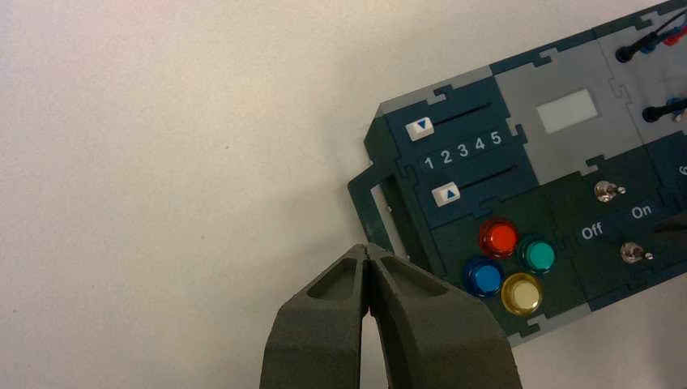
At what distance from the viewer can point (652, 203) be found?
28.9 centimetres

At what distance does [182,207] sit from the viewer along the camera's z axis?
35.5 cm

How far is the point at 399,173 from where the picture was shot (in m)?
0.279

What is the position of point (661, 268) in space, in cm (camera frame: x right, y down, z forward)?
(26.2, 6.0, 28.5)

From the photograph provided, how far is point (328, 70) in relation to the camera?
375 millimetres

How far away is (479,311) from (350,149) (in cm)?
29.8

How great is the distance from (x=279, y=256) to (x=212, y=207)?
3.32 inches

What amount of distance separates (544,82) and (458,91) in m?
0.077

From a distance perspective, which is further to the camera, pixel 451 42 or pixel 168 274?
pixel 451 42

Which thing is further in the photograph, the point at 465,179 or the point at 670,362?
the point at 670,362

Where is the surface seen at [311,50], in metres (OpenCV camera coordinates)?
(-0.033, -0.156, 0.376)

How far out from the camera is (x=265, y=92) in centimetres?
37.0

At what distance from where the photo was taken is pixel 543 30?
39.0 cm

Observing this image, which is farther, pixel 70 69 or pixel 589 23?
pixel 589 23

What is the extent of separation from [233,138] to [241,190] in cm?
5.6

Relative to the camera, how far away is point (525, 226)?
0.282 metres

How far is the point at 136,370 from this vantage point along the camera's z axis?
13.37 inches

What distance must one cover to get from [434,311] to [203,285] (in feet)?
1.044

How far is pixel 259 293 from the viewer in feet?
1.153

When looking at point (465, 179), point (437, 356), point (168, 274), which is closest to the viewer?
point (437, 356)

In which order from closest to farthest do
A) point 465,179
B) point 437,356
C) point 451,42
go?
point 437,356 → point 465,179 → point 451,42

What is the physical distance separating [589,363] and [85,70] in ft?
1.990

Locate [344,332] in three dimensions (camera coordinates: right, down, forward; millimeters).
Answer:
(1, 29, 74)
